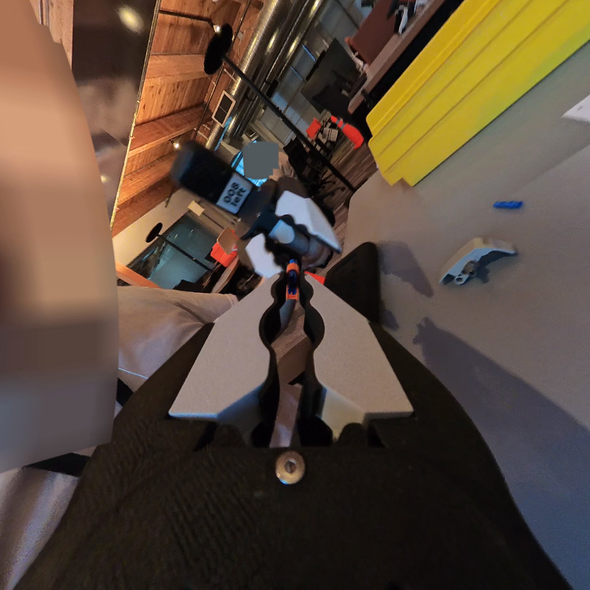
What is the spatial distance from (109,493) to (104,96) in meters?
3.79

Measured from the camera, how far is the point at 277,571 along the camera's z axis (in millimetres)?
38

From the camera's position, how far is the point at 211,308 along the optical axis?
1.364 ft

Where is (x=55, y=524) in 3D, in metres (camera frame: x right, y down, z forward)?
(-0.190, 0.183, 0.197)

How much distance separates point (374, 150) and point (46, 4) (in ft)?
11.84

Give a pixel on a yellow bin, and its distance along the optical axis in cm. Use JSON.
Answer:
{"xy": [463, 96], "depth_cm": 30.3}

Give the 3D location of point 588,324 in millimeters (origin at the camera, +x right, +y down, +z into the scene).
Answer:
(159, 16, 134)

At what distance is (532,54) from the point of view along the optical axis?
0.27 metres

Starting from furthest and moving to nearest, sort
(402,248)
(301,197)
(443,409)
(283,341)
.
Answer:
(283,341), (402,248), (301,197), (443,409)

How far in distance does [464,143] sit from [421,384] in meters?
0.41

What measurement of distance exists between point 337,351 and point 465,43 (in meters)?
0.39

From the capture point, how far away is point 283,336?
1.28 meters

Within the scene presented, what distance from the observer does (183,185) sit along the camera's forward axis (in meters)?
0.23

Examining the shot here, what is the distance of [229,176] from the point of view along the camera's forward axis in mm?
259

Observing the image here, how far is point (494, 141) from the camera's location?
29.3 cm

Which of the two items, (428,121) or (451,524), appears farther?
(428,121)

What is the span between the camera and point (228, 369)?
0.250ft

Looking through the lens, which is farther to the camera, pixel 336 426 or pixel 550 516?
pixel 550 516
